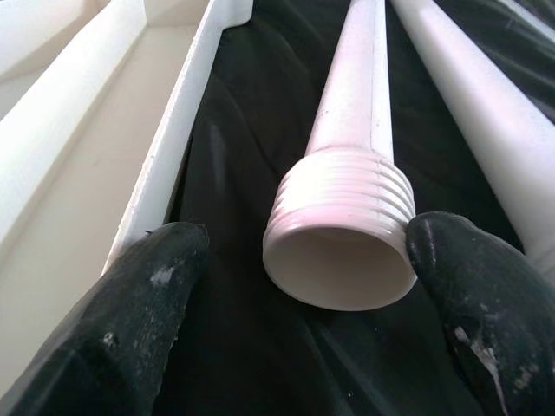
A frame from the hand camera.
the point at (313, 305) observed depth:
0.11m
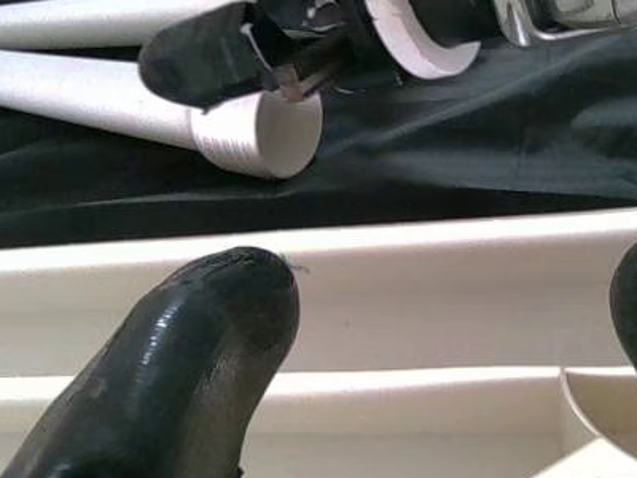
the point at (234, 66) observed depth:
0.22m
